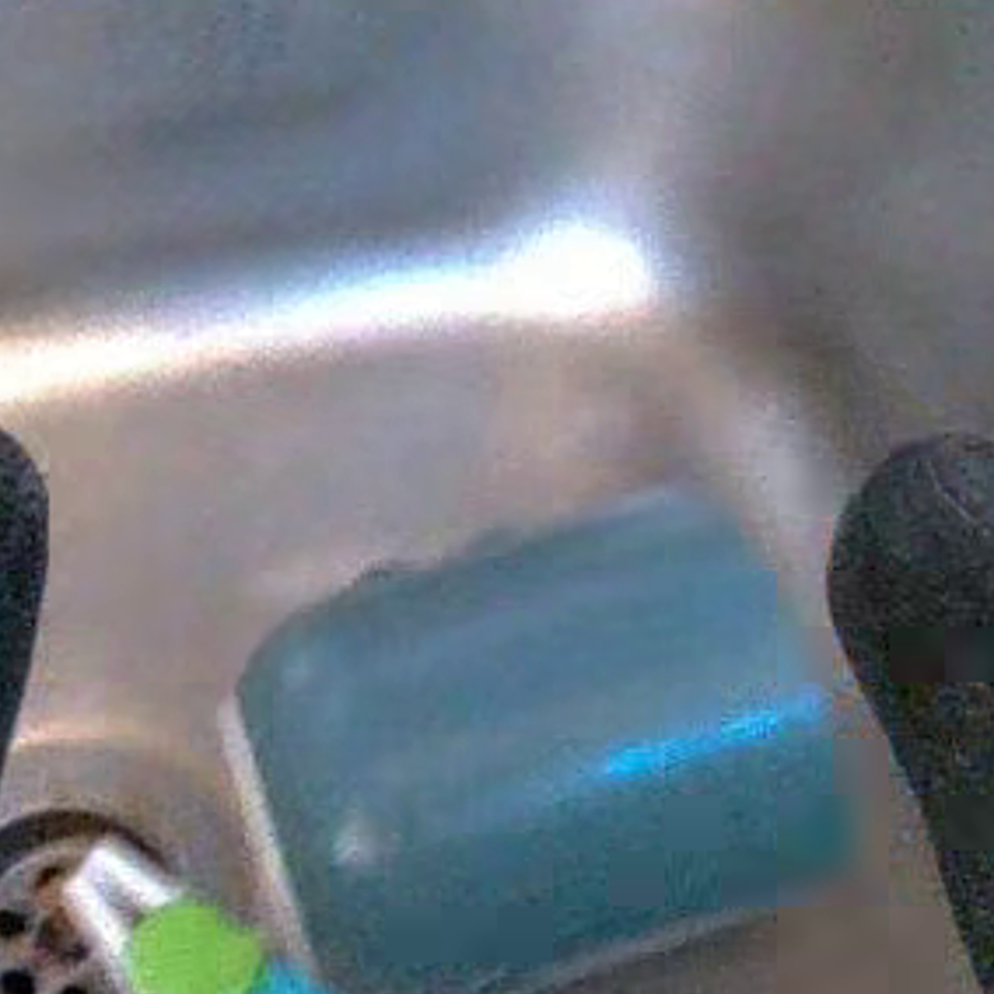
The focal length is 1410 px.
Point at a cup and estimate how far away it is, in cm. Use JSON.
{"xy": [558, 733], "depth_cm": 21.7}
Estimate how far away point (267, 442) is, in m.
0.337
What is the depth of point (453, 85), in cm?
30.7
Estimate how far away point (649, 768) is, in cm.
21.4
